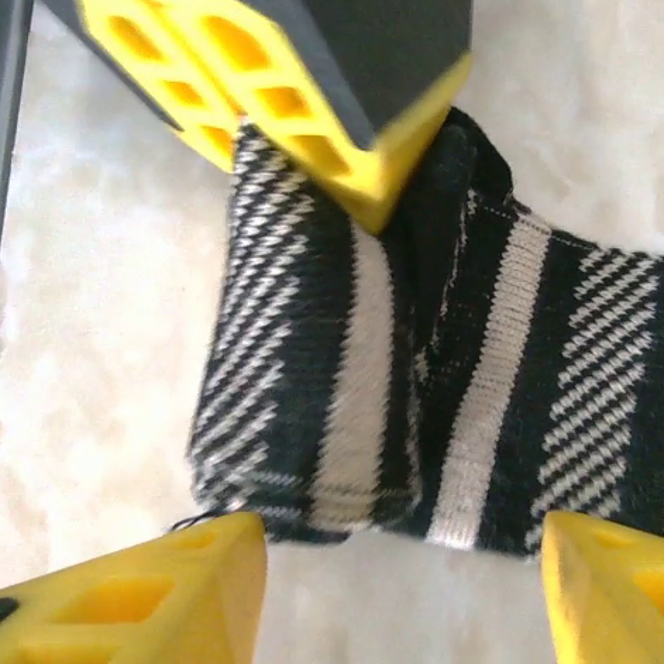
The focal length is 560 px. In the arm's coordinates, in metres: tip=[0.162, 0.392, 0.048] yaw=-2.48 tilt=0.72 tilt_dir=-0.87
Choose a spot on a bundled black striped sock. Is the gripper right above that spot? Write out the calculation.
Bundled black striped sock: pixel (451, 378)
Where the gripper would land: (408, 526)
Offset right in the image ≈ 0.010 m
Offset up in the image ≈ 0.034 m
Image right, in the arm's axes = (cos(yaw), sin(yaw)) = (cos(-2.48), sin(-2.48)) = (-0.789, -0.614)
Image up, in the arm's axes = (-sin(yaw), cos(yaw)) = (0.614, -0.789)
Move = offset right × image right + offset up × image up = 0.010 × (-0.789, -0.614) + 0.034 × (0.614, -0.789) = (0.013, -0.033) m
Goal = tip + move = (0.162, 0.392) + (0.013, -0.033) = (0.175, 0.359) m
Distance to move = √(0.013² + (-0.033)²) = 0.035 m
Lined up (within 0.02 m)? 0.035 ≥ 0.02, so no
